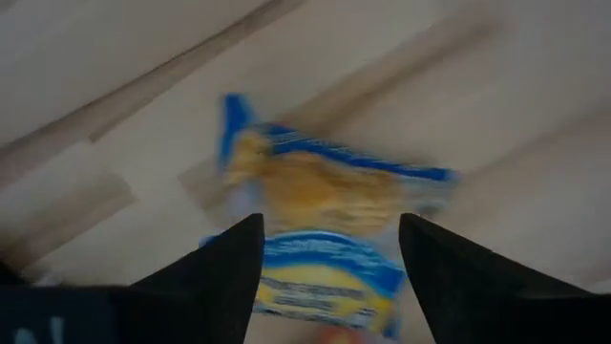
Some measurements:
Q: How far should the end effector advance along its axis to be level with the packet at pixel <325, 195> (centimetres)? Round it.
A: 5 centimetres
